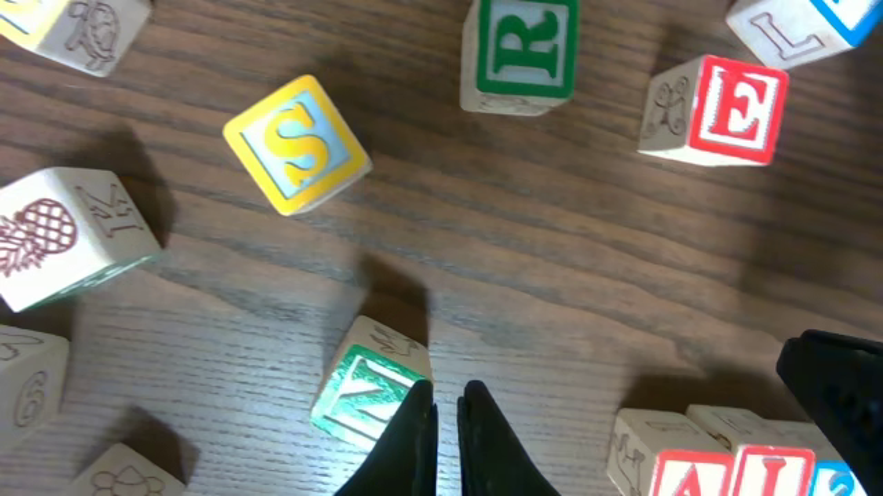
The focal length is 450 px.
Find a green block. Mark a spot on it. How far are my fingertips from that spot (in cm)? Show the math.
Where the fingertips would meet: at (440, 406), depth ≈ 9.5 cm
Green block: at (369, 383), depth ≈ 13.6 cm
Ahead = object depth − fingertip depth = 13.6 − 9.5 = 4.1 cm
Right of the fingertips ≈ -2.2 cm
Down from the fingertips ≈ 0.7 cm
Total distance = √(ahead² + right² + down²) = √(4.1² + (-2.2)² + 0.7²) = 4.7 cm
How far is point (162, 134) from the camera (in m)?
0.15
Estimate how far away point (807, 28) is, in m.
0.14
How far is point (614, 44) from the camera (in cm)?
16.1
